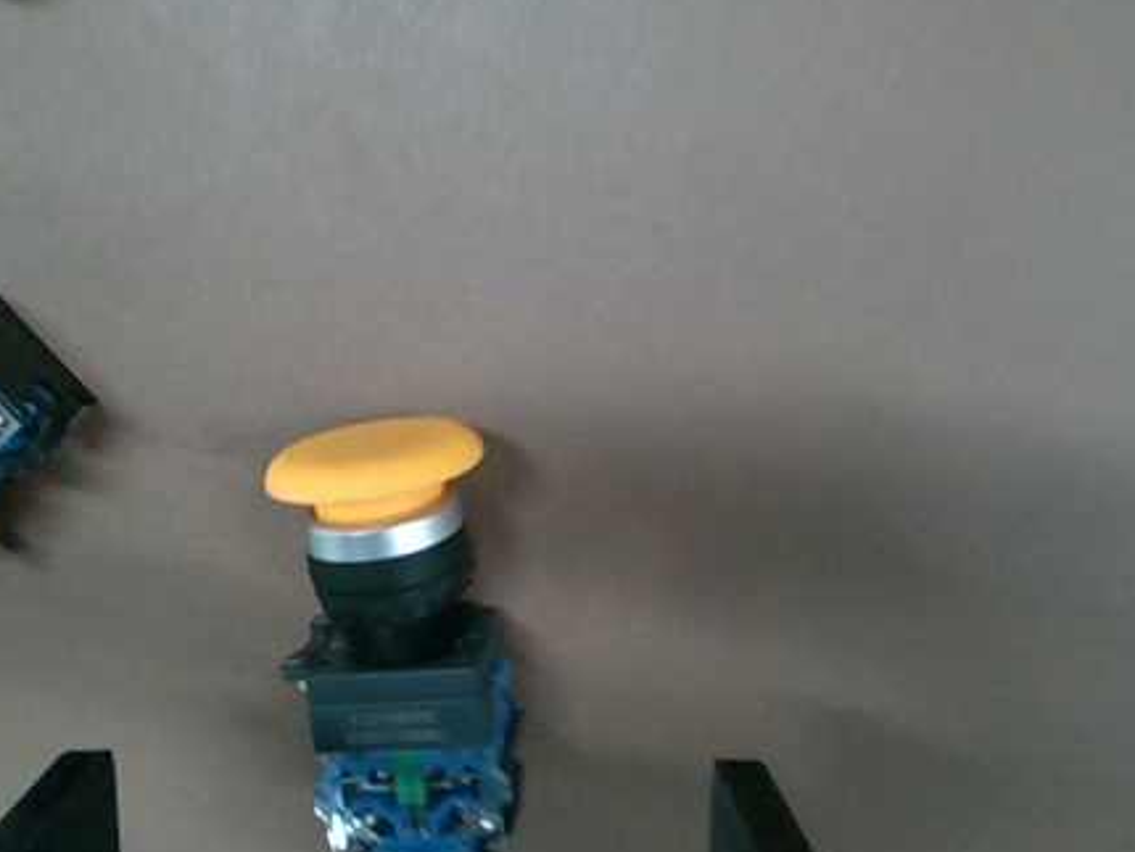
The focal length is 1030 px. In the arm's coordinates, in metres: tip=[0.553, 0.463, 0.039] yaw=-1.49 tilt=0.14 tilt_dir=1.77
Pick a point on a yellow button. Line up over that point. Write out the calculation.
Yellow button: pixel (386, 470)
Where the gripper would land: (439, 739)
Offset right in the image ≈ -0.007 m
Offset up in the image ≈ 0.049 m
Image right, in the arm's axes = (cos(yaw), sin(yaw)) = (cos(-1.49), sin(-1.49)) = (0.081, -0.997)
Image up, in the arm's axes = (-sin(yaw), cos(yaw)) = (0.997, 0.081)
Move = offset right × image right + offset up × image up = -0.007 × (0.081, -0.997) + 0.049 × (0.997, 0.081) = (0.048, 0.011) m
Target = tip + move = (0.553, 0.463) + (0.048, 0.011) = (0.601, 0.474) m
Length of the move = √(0.048² + 0.011²) = 0.049 m
Lined up to begin with (within 0.02 m)? 0.049 ≥ 0.02, so no
